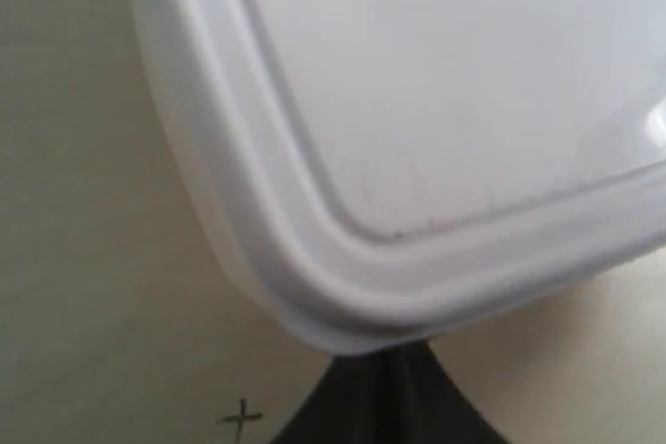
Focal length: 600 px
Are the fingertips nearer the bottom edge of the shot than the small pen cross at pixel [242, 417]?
no

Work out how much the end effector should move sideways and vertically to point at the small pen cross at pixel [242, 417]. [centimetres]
left: 3 and down: 3

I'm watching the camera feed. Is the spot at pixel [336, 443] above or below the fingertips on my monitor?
below

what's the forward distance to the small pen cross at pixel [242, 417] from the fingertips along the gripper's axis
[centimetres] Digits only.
2

